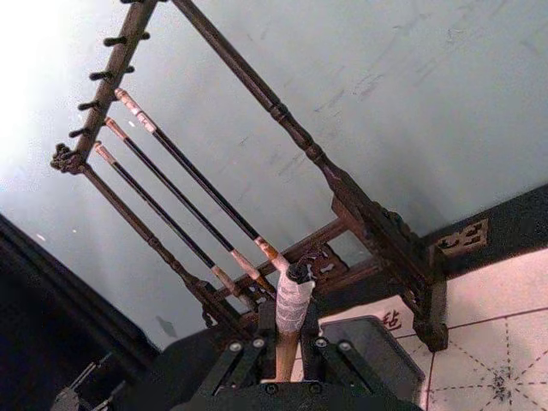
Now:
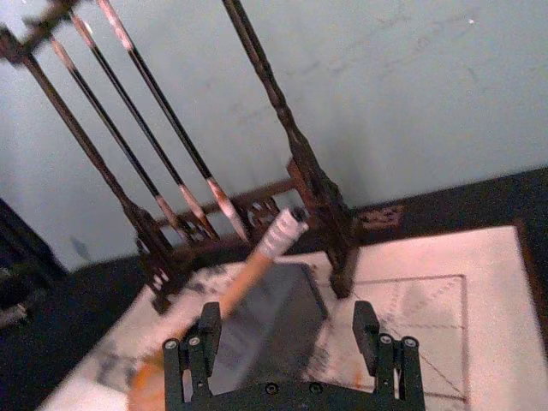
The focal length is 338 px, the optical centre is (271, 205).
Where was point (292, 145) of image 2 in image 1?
[331, 182]
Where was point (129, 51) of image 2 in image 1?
[154, 133]
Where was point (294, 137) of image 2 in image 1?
[331, 174]
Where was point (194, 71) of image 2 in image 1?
[227, 134]
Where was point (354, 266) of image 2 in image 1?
[443, 307]
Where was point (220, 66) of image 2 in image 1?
[249, 123]
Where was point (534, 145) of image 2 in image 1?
out of view
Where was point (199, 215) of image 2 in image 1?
[257, 278]
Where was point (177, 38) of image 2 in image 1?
[204, 108]
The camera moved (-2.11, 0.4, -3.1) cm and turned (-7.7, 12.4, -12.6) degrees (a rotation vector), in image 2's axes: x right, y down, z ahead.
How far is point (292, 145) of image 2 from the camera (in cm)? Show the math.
Same point in image 1: (331, 182)
Lens distortion: small
Without the rotation = (331, 182) rotated by (7.7, -12.4, 12.6) degrees = (267, 142)
Disparity in x = 267 - 292 = -25 px
Pixels from centre = 267 - 271 = -4 px
Depth = (focal length · move right - pixels from centre · move ahead) / disparity = (338 · (-2.11) - (-4) · (-3.1)) / (-25) = (-713.18 - 12.4) / (-25) = -725.58 / (-25) = 29.0 cm
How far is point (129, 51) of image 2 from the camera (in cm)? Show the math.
Same point in image 1: (154, 133)
Lens distortion: small
Without the rotation = (154, 133) rotated by (7.7, -12.4, 12.6) degrees = (84, 37)
Disparity in x = 84 - 129 = -45 px
Pixels from centre = 84 - 271 = -187 px
Depth = (focal length · move right - pixels from centre · move ahead) / disparity = (338 · (-2.11) - (-187) · (-3.1)) / (-45) = (-713.18 - 579.7) / (-45) = -1292.88 / (-45) = 28.7 cm
